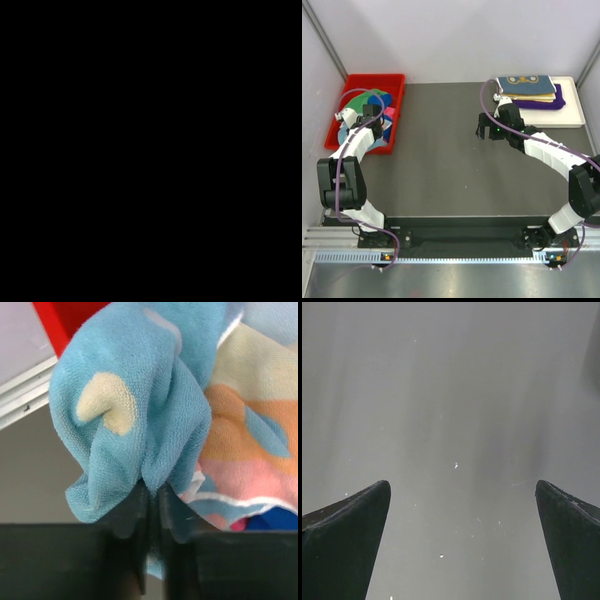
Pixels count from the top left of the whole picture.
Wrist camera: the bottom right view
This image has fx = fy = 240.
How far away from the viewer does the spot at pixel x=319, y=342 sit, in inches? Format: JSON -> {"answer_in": 13.5}
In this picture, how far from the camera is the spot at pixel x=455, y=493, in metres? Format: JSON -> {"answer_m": 0.274}
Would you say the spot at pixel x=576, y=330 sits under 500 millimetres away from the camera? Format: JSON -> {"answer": true}
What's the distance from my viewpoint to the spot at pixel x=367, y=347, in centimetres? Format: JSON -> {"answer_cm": 31.7}
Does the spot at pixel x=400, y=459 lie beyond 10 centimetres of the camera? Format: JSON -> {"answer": true}
